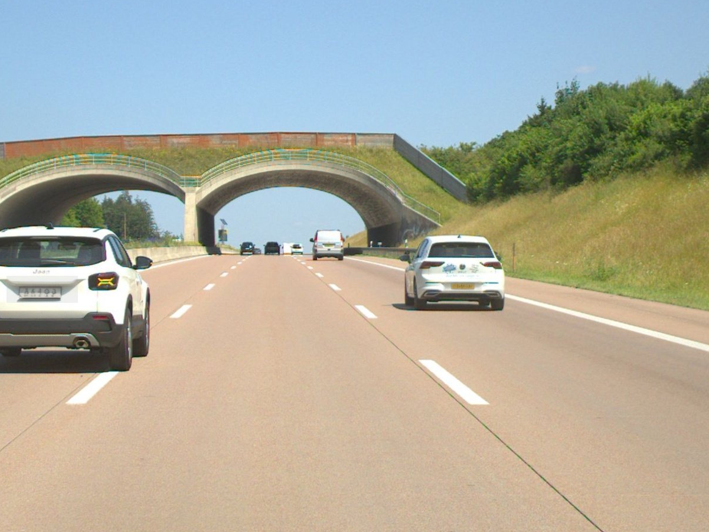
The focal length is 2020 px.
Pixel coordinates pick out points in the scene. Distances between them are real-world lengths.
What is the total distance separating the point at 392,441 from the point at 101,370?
7.51m

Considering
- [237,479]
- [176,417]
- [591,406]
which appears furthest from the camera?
[591,406]

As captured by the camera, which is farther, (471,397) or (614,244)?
(614,244)

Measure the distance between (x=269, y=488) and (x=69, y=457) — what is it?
208 centimetres

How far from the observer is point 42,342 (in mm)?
19019

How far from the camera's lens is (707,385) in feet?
66.0

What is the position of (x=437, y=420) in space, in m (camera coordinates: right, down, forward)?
(0.66, 1.22, 16.10)

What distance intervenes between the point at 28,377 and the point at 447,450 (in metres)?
7.26

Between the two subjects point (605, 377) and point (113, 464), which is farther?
point (605, 377)

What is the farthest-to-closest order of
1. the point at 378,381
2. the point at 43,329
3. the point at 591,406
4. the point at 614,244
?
1. the point at 614,244
2. the point at 378,381
3. the point at 43,329
4. the point at 591,406

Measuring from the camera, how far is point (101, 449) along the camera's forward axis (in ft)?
45.2

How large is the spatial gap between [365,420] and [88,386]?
427 centimetres

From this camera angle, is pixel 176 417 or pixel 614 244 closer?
pixel 176 417

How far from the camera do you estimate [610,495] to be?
11.8 m

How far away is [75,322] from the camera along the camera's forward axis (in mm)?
19065

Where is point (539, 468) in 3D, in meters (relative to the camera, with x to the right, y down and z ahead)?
(1.18, 1.29, 12.97)

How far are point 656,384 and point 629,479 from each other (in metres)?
7.60

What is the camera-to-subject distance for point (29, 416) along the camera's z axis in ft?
53.5

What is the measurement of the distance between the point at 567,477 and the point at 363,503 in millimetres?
1827

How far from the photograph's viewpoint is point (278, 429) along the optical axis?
607 inches

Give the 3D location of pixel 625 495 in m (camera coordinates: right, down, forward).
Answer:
(1.56, 1.32, 11.75)

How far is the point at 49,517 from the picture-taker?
34.9 feet

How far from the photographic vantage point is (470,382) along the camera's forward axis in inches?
789
